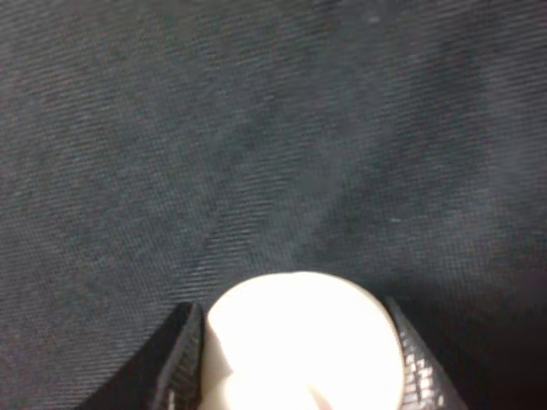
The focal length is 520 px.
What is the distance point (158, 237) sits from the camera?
0.637ft

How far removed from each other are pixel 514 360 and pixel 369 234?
71 mm

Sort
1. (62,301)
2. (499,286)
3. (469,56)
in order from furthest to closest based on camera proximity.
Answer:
1. (62,301)
2. (499,286)
3. (469,56)

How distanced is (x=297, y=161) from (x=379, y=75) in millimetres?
39

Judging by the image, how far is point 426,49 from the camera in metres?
0.163

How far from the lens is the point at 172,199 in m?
0.189

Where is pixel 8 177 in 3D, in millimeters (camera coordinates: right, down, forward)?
(-99, -11, 195)

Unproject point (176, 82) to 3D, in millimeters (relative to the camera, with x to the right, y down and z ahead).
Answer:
(-33, -42, 176)

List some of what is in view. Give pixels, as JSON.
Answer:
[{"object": "bulb", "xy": [301, 337]}]

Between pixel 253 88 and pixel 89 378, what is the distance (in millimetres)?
137

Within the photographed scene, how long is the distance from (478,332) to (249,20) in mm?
134

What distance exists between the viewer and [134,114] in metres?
0.181

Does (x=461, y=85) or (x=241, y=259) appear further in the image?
(x=241, y=259)

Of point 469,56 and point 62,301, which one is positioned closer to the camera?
point 469,56

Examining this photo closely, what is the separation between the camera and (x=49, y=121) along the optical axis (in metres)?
0.186

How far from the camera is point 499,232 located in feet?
0.583

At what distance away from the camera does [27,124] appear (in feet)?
0.614

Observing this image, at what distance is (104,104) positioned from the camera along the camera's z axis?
0.181m
